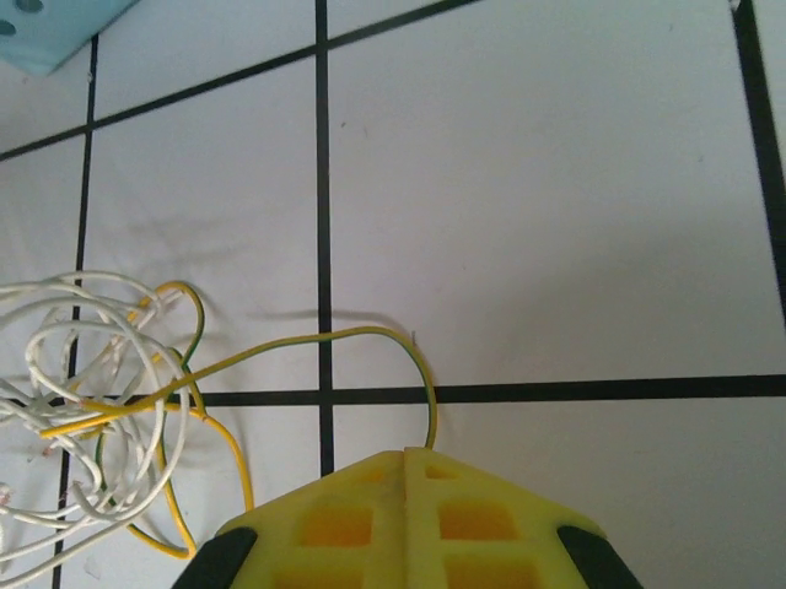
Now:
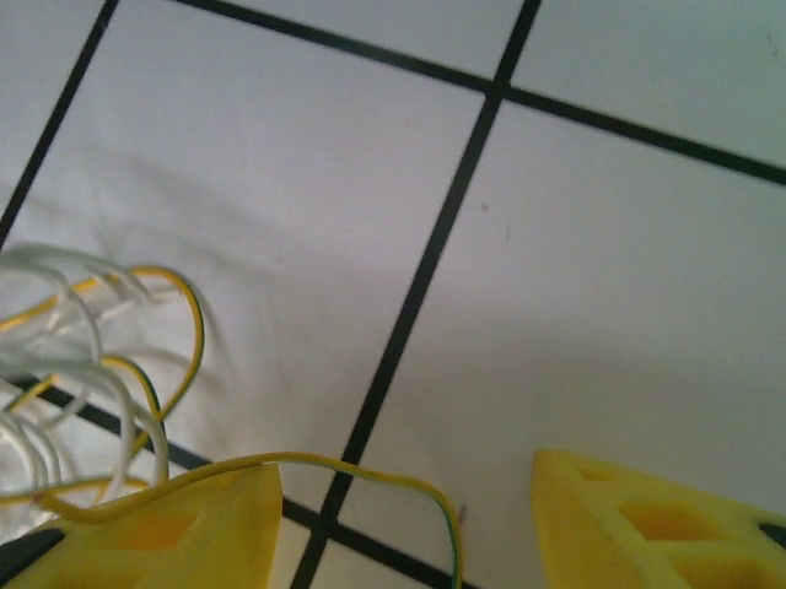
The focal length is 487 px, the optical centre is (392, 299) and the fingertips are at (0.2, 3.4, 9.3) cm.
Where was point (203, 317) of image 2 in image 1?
[201, 300]
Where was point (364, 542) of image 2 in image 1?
[358, 395]
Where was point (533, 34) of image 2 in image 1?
out of view
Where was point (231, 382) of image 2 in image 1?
[232, 332]
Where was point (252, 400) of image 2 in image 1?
[248, 336]
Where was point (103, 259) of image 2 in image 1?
[138, 281]
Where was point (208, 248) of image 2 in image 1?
[190, 255]
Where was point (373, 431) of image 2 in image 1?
[332, 310]
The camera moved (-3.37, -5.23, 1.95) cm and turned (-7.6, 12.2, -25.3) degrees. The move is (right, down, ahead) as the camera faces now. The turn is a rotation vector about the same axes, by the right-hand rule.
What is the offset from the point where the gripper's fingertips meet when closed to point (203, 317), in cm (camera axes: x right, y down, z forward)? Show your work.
Same point in image 1: (201, 300)
Lens distortion: small
Without the rotation = (201, 300) rotated by (7.6, -12.2, 25.3) degrees = (102, 115)
Shift in y = 115 - 317 = -202 px
Pixels from centre = 115 - 299 = -184 px
Depth = (focal length * move down - pixels from centre * move ahead) / shift = (487 * (-5.23) - (-184) * 1.95) / (-202) = (-2547.01 - (-358.8)) / (-202) = -2188.21 / (-202) = 10.8 cm
Right of the camera = (x - centre x) * depth / focal length = (203 - 392) * 10.8 / 487 = -4.2 cm
Down from the camera = (y - centre y) * depth / focal length = (317 - 299) * 10.8 / 487 = 0.4 cm
From the fingertips = (right, down, depth) - fingertips = (-4.2, 0.4, 10.8) - (0.2, 3.4, 9.3) = (-4.4, -3.0, 1.5) cm
Between the fingers? no
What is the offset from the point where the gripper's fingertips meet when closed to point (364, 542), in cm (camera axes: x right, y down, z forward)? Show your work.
Same point in image 1: (358, 395)
Lens distortion: small
Without the rotation = (358, 395) rotated by (7.6, -12.2, 25.3) degrees = (230, 286)
Shift in y = 286 - 542 = -256 px
Pixels from centre = 286 - 299 = -13 px
Depth = (focal length * move down - pixels from centre * move ahead) / shift = (487 * (-5.23) - (-13) * 1.95) / (-256) = (-2547.01 - (-25.35)) / (-256) = -2521.66 / (-256) = 9.9 cm
Right of the camera = (x - centre x) * depth / focal length = (364 - 392) * 9.9 / 487 = -0.6 cm
Down from the camera = (y - centre y) * depth / focal length = (542 - 299) * 9.9 / 487 = 4.9 cm
From the fingertips = (right, down, depth) - fingertips = (-0.6, 4.9, 9.9) - (0.2, 3.4, 9.3) = (-0.8, 1.5, 0.6) cm
Between the fingers? maybe
